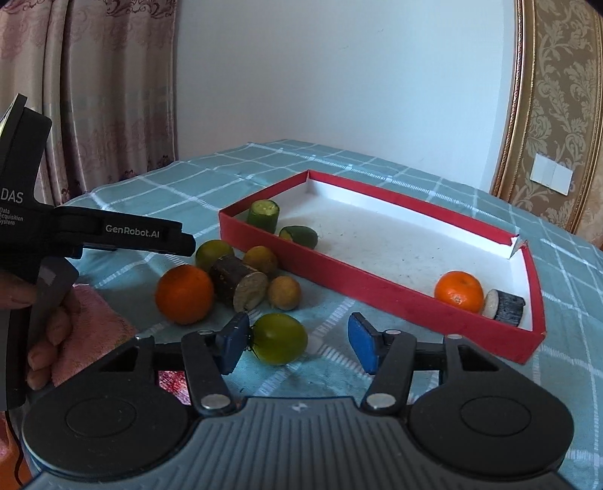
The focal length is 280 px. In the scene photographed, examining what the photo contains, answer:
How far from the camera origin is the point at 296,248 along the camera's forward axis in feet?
0.76

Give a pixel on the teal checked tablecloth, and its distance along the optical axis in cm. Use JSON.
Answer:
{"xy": [377, 173], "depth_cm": 54.7}

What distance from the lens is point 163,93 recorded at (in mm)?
945

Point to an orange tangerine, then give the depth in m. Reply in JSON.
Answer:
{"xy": [458, 291], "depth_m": 0.199}

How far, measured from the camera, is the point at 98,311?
0.16m

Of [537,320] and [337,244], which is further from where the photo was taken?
[337,244]

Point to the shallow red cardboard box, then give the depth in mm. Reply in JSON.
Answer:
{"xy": [338, 278], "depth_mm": 225}

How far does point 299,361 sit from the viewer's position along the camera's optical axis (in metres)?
0.17

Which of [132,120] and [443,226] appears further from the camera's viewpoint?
[132,120]

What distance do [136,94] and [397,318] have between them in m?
1.13

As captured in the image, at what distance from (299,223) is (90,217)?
9.25 inches

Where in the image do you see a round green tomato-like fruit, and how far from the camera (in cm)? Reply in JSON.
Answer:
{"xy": [280, 338], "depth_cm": 15.7}

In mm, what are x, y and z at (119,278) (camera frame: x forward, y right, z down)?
(224, -167, 25)

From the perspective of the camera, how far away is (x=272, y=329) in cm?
16.0

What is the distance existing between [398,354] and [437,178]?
0.63 m

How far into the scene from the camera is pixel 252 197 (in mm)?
313

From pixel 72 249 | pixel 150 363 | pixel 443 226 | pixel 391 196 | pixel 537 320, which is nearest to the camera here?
pixel 150 363

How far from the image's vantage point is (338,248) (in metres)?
0.29

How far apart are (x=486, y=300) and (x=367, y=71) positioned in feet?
2.75

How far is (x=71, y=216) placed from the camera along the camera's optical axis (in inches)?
4.77

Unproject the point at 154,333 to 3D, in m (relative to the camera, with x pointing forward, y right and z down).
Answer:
(0.179, -0.104, 0.059)
